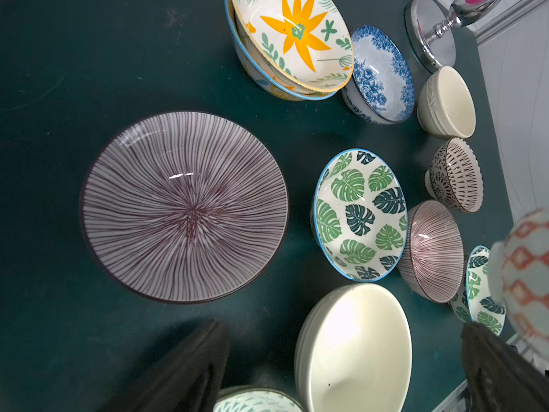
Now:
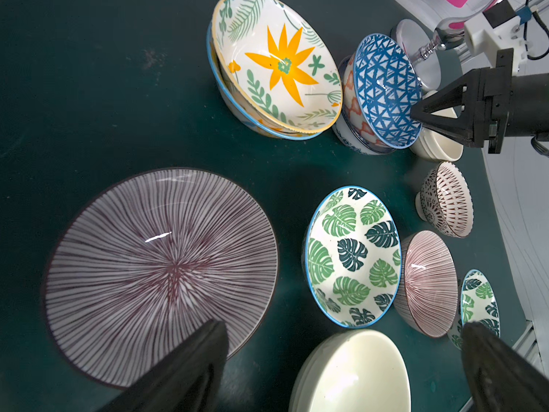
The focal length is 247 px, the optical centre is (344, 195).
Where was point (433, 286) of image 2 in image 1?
[439, 258]
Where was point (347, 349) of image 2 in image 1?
[352, 301]
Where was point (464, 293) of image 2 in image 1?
[470, 270]
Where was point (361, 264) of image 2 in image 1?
[367, 229]
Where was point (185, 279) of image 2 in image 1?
[202, 222]
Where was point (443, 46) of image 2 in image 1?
[459, 22]
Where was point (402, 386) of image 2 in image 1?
[404, 344]
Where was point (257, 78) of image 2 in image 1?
[272, 42]
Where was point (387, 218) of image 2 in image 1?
[395, 184]
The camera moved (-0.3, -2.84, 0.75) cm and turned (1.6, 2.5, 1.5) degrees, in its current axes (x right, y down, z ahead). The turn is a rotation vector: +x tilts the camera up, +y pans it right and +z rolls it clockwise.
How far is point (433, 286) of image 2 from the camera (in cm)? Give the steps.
In image 1: (439, 258)
Lens distortion: small, but non-square pixels can throw off triangulation
Depth by eye ≈ 33.6 cm
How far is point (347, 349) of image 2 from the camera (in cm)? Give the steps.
In image 1: (352, 301)
Lens distortion: small, but non-square pixels can throw off triangulation
Depth by eye ≈ 20.5 cm
